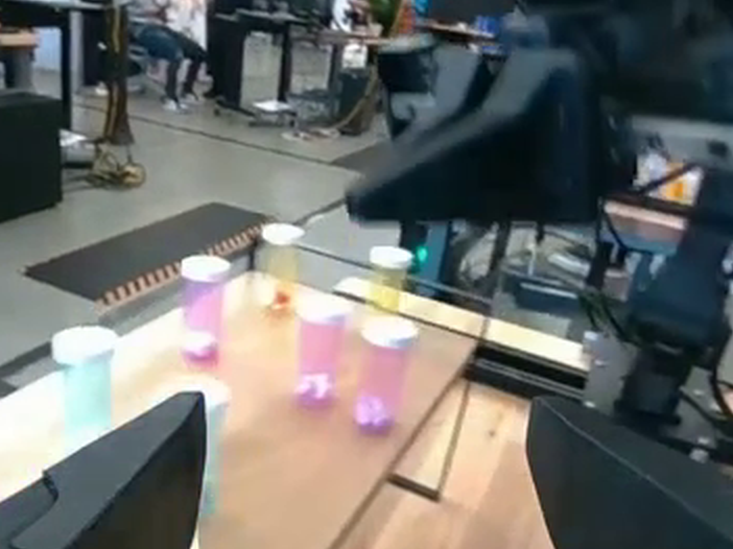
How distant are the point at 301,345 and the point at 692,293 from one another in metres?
0.43

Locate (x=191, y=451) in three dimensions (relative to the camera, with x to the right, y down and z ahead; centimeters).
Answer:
(-2.5, 2.5, 9.2)

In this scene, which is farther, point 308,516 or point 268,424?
point 268,424

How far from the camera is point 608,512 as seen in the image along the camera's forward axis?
8.4cm

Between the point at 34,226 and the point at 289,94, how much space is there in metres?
3.18

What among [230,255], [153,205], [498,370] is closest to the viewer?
[498,370]

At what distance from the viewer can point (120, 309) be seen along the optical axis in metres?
2.55

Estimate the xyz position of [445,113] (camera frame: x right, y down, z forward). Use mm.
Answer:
(26, -53, 231)

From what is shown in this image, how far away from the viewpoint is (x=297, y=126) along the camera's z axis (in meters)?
5.85

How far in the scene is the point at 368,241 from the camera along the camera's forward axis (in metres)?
3.65

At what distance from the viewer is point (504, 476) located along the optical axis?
0.60m

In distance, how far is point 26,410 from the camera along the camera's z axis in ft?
1.12

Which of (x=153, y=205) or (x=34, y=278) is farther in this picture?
(x=153, y=205)

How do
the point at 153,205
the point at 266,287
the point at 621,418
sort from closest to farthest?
the point at 266,287 → the point at 621,418 → the point at 153,205

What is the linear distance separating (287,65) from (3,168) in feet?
10.45

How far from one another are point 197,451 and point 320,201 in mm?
4123

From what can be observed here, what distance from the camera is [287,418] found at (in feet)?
1.21

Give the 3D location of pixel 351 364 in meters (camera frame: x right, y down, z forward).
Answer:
(-0.010, 0.058, 0.434)

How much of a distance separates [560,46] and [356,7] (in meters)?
5.61

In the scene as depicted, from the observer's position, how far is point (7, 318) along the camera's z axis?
2.35 m

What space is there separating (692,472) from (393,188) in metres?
0.15

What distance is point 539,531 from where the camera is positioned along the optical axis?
0.54 meters

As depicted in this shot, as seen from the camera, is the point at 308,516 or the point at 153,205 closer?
the point at 308,516
